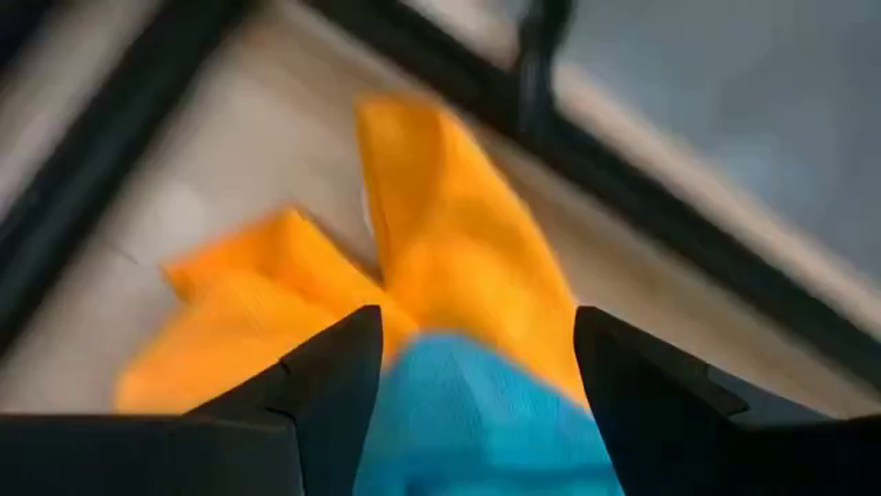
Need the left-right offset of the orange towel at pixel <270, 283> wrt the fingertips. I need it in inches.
left by 3.0 inches

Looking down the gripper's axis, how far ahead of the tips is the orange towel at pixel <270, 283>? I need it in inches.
2.3 inches

